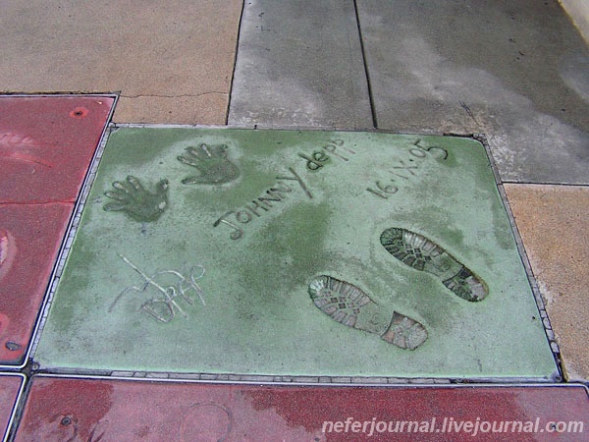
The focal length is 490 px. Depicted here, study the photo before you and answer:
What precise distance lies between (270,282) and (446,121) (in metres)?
1.66

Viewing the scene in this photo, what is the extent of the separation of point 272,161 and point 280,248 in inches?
25.0

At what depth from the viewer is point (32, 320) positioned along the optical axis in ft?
6.87

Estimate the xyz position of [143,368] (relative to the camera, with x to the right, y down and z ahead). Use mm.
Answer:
(-599, 588, 1956)

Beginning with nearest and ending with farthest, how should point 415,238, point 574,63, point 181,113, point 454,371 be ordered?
point 454,371, point 415,238, point 181,113, point 574,63

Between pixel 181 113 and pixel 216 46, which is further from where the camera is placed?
pixel 216 46

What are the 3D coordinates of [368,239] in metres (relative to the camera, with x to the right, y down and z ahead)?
(0.37, 0.09, 2.43)

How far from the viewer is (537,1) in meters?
4.38

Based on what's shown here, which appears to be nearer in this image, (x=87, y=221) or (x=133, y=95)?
(x=87, y=221)

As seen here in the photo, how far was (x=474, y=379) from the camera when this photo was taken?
1966mm

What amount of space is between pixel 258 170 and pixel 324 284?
32.8 inches

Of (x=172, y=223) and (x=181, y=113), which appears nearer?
(x=172, y=223)

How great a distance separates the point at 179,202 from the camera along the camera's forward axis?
2.57 metres

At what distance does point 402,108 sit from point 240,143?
111cm

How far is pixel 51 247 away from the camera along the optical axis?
2.36 meters

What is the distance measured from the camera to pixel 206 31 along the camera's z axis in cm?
388

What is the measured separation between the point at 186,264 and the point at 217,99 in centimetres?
137

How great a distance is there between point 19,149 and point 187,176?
1.03 m

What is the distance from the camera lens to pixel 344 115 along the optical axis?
10.3 ft

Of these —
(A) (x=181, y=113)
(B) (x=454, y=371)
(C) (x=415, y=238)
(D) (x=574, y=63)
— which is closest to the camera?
(B) (x=454, y=371)

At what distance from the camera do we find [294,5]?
4.21 meters

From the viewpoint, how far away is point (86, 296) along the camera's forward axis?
85.9 inches

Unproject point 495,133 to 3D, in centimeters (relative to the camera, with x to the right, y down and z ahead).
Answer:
(125, -55, 307)
